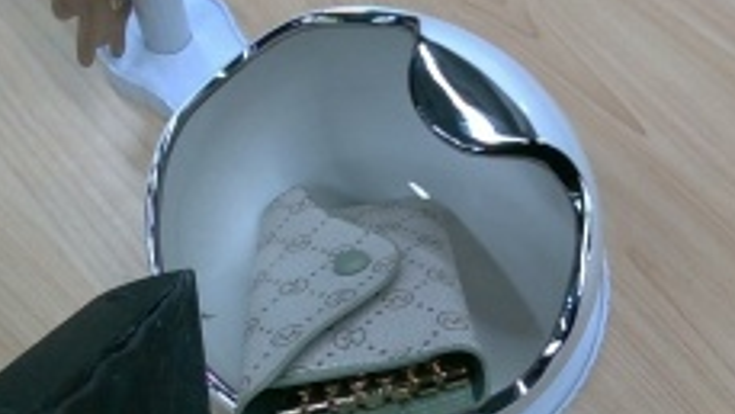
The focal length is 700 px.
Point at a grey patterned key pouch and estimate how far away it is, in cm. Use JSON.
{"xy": [364, 367], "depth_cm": 17.1}
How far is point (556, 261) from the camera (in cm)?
19.7
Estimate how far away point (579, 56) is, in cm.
34.6
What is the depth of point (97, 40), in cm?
26.7
